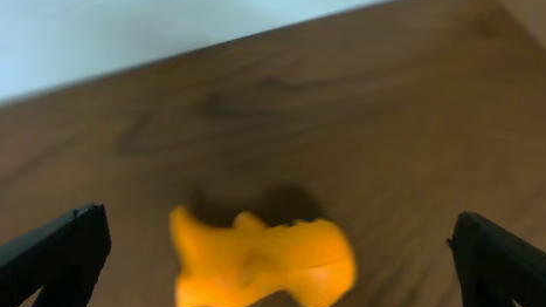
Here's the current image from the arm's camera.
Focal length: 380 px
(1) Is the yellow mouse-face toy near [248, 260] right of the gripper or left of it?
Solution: left
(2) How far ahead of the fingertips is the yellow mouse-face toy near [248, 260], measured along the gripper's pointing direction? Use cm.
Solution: 14.2
